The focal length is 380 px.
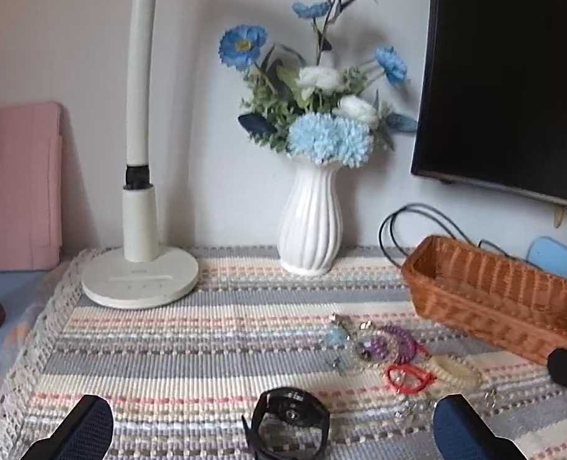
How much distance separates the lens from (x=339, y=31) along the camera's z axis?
52.3 centimetres

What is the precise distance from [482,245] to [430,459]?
0.560m

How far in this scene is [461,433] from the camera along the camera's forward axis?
0.271ft

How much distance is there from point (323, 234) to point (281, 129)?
0.149 m

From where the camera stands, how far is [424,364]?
366mm

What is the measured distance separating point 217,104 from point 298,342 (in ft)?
1.159

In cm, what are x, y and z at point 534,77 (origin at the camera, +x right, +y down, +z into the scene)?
(39.9, -26.2, 48.6)

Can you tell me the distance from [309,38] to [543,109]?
15.53 inches

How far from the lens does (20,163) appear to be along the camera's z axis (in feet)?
1.530

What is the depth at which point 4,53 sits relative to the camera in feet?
1.414

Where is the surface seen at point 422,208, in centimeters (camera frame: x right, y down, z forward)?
(24.7, -4.3, 65.6)

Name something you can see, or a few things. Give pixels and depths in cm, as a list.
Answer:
- wall screen [551, 110]: 51.1 cm
- pink folder [14, 188]: 46.7 cm
- black watch [288, 442]: 26.6 cm
- white lamp [141, 284]: 44.3 cm

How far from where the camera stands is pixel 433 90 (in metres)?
0.478

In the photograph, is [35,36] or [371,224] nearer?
[35,36]

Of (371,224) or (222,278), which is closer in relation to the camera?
(222,278)

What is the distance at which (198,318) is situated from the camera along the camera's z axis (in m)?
0.415

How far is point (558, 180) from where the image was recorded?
561mm
